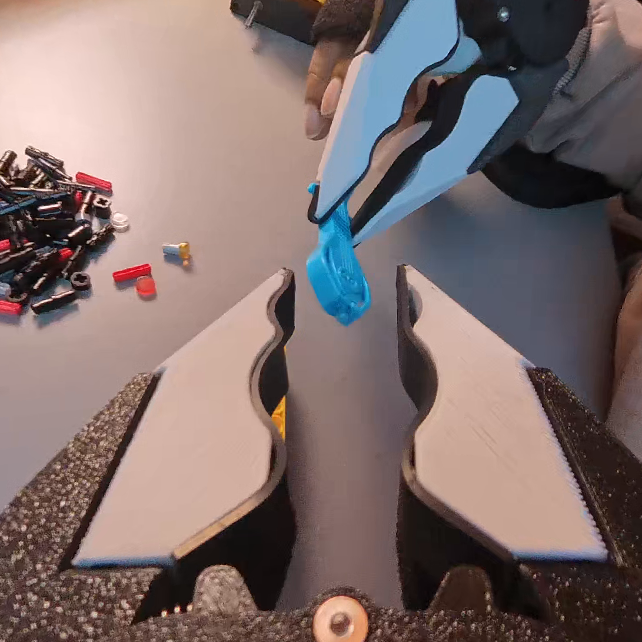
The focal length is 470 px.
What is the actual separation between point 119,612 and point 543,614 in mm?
51

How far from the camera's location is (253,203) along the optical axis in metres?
0.268

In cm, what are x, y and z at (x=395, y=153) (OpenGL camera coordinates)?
(3.8, 8.2, -23.2)

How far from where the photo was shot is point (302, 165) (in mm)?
300

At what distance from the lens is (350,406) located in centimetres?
21.6

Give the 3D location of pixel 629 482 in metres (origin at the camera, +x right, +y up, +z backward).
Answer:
(0.048, -0.025, -0.070)

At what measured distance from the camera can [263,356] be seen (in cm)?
10.0

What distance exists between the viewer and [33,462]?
0.169m

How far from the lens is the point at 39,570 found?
6.3 cm

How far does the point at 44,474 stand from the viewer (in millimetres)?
78

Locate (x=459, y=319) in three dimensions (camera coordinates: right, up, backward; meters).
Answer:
(0.033, 0.000, -0.109)

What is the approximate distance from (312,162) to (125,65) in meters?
0.126

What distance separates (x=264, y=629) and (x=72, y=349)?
171 millimetres

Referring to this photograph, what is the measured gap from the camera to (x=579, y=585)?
5.8 cm

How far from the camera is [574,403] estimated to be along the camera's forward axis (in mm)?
85
